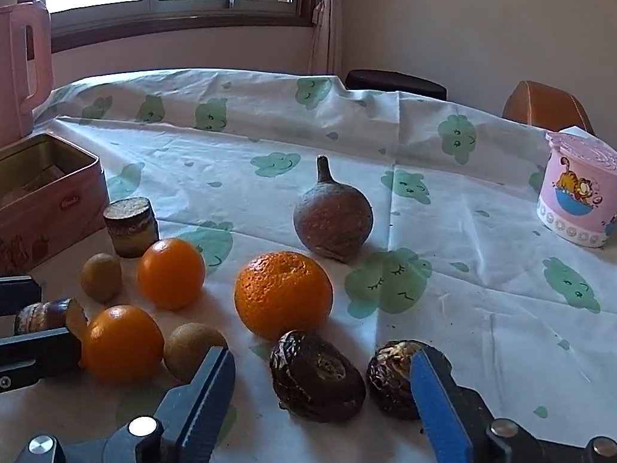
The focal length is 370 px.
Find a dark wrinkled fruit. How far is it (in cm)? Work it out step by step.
Pixel: (316, 379)
Edge pixels: (271, 350), (358, 413)
Span in pixels = sqrt((358 - 271)^2 + (413 - 350)^2) = 107 px
Physical span ≈ 4.1 cm
Distance = focal length * physical span / span in pixels = 370 * 4.1 / 107 = 14.2 cm
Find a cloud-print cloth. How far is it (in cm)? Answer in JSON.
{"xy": [526, 325], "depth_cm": 19.6}
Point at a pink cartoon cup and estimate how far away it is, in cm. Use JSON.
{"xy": [584, 194], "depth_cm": 26.0}
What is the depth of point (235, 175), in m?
0.311
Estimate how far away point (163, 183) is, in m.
0.288
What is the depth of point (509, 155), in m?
0.367
